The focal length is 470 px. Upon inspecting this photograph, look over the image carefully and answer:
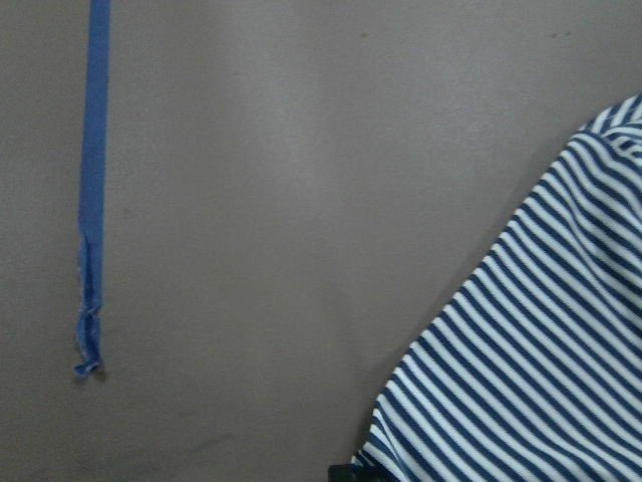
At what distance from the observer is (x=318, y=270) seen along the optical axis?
0.184 meters

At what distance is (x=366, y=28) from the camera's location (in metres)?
0.219

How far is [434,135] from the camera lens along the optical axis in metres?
0.204

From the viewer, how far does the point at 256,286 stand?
0.182 m

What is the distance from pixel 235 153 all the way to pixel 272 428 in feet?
0.363

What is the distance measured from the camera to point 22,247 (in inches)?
7.22

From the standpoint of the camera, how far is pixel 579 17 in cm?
22.4

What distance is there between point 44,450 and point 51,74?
0.156 meters

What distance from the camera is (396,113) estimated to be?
20.6cm

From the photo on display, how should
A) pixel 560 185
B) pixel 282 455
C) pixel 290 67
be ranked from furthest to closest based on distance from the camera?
pixel 290 67 → pixel 560 185 → pixel 282 455

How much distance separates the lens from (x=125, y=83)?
206 mm

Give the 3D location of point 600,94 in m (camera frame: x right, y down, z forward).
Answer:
(0.127, -0.068, 0.212)

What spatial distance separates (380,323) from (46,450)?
5.01 inches

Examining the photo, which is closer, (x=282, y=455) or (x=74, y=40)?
(x=282, y=455)

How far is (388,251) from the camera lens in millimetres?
188

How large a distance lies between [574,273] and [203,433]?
153 millimetres

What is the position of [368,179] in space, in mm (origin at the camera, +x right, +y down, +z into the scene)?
(20, -27, 197)

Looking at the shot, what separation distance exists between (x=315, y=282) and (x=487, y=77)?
123mm

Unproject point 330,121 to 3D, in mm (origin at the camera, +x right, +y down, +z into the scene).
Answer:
(4, -54, 204)

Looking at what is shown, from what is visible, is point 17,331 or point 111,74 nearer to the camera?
point 17,331

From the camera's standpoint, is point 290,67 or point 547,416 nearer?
point 547,416

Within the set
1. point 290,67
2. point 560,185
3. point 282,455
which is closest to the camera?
point 282,455

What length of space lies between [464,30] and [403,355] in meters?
0.154
